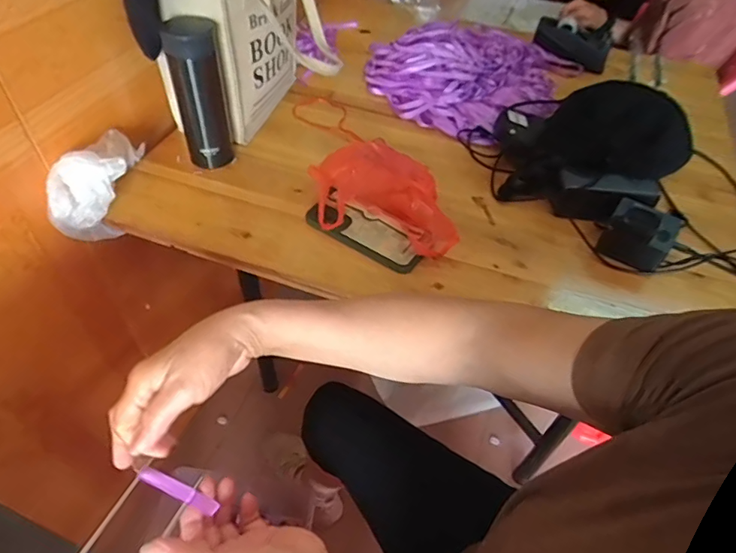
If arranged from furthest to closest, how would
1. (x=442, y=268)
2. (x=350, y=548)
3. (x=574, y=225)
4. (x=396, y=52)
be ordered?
1. (x=350, y=548)
2. (x=396, y=52)
3. (x=574, y=225)
4. (x=442, y=268)

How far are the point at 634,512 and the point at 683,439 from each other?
49 mm

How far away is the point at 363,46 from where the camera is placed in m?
1.012

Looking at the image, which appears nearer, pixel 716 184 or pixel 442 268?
pixel 442 268

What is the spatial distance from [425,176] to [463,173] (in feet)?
0.299

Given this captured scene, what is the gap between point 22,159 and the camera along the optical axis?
23.25 inches

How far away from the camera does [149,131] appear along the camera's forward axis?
0.775 m

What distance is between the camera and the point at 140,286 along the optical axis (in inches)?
35.30

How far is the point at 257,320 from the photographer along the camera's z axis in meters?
0.394

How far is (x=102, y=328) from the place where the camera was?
31.93 inches

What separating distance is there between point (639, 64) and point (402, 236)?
2.520 feet

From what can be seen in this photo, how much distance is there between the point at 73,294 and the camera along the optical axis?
0.732 meters

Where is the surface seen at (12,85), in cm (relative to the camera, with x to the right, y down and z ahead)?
(-40.2, -21.6, 55.4)

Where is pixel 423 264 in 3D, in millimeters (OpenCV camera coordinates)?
(71, -16, 619)

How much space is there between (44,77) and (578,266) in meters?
0.701

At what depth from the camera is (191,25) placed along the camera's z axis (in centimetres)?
63.9

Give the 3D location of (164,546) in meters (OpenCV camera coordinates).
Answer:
(-0.143, 0.190, 0.344)

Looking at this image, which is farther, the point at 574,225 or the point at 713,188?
the point at 713,188

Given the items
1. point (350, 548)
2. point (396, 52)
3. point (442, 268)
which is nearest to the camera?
point (442, 268)

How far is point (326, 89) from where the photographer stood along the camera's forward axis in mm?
909

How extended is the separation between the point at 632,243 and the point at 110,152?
27.73 inches

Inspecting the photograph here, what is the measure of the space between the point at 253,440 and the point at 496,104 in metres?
0.938

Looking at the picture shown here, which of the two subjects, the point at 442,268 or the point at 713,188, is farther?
the point at 713,188
